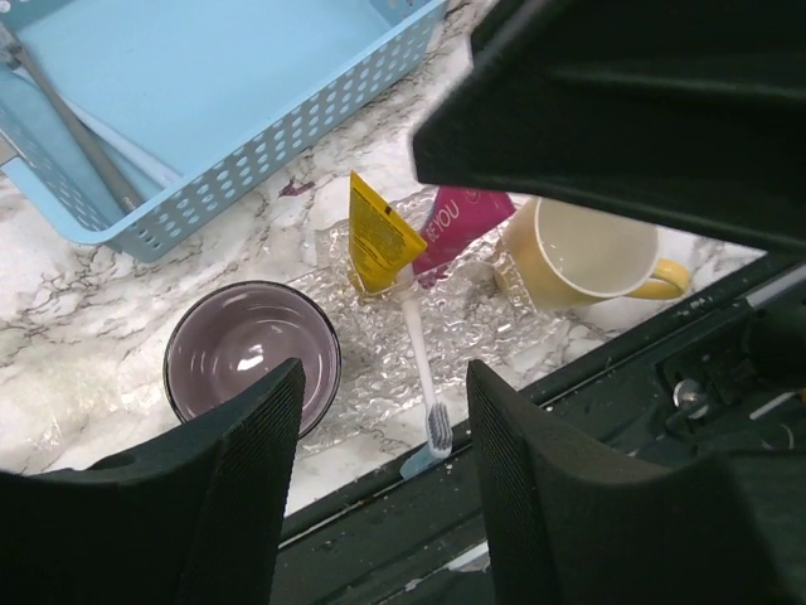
1. How far ahead along the tool axis is the white toothbrush at (x=437, y=422) from the TCP?
Options: 24mm | 39mm
24mm
2. Say how far the tool tip is from the yellow tube at (x=384, y=242).
Options: 164mm | 100mm
100mm
3. How much lateral travel brings the tool tip in line with the white toothbrush at (x=437, y=422)?
Options: 21mm right | 21mm left
21mm right
4. Would a 160mm advance of the TCP along its approach vector fall short of the blue basket at (x=228, y=87)?
Options: No | Yes
Yes
5. I need to center on the blue basket at (x=228, y=87). Shift left or right?
Options: left | right
left
